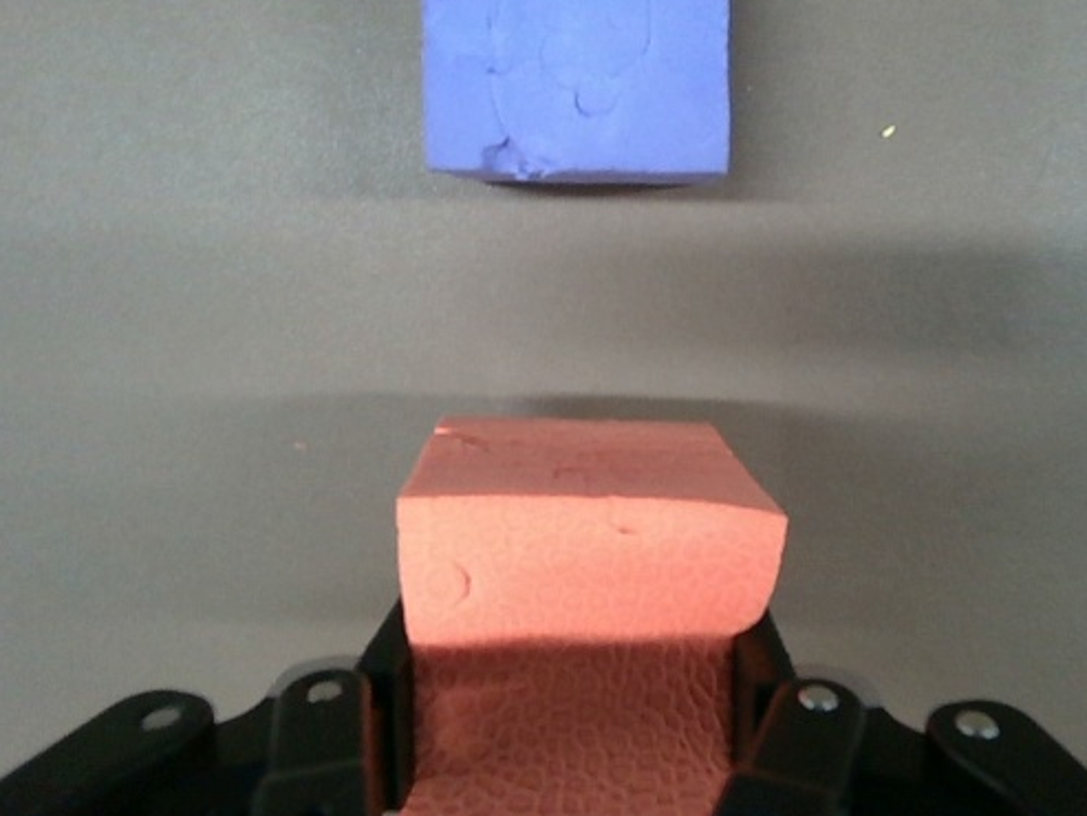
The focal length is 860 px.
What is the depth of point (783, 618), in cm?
24.3
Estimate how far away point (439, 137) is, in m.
0.172
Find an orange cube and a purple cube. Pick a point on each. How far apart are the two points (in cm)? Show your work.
Orange cube: pixel (589, 550), depth ≈ 13.9 cm
Purple cube: pixel (578, 20), depth ≈ 16.9 cm
Difference across the image ≈ 9.7 cm
Depth difference = 16.9 - 13.9 = 3.0 cm
Straight-line distance = sqrt(difference across the image^2 + depth difference^2) = sqrt(9.7^2 + 3.0^2) = 10.2 cm
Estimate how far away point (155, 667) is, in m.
0.247
